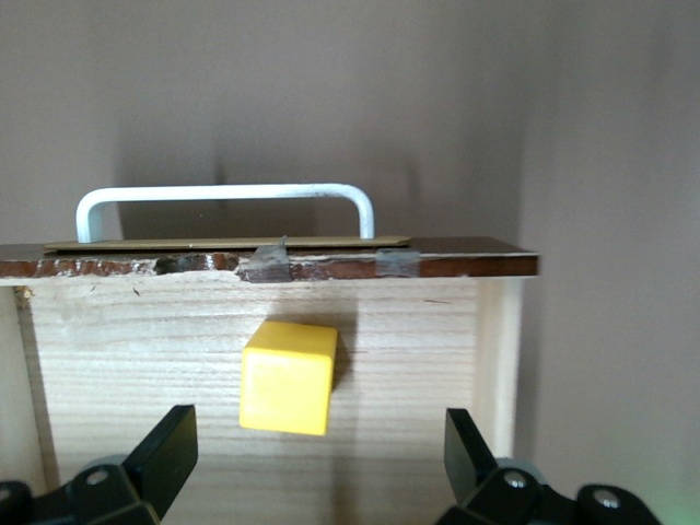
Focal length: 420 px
Is the block located at (x=287, y=377) left or right of the fingertips from this viewpoint?

Left.

Would advancing the gripper 0.05 meters along its pointing direction carry the fingertips beyond the point level with the handle? Answer yes or no.

No.

Is the gripper located right or left of the handle in the camera view?

Right.

Which direction on screen, down or up, brings the block located at (x=287, y=377) to the handle?

Up.

